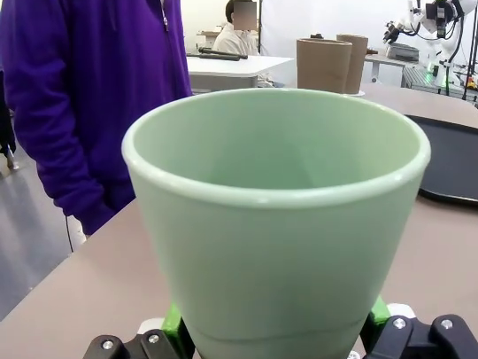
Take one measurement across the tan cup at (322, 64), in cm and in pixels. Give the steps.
Real span ≈ 7.8 cm
Edge pixels: (297, 61), (348, 68)
Span in pixels = sqrt((348 - 297)^2 + (68 - 61)^2) = 51 px
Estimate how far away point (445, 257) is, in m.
0.276
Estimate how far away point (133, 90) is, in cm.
51.3
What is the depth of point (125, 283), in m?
0.231
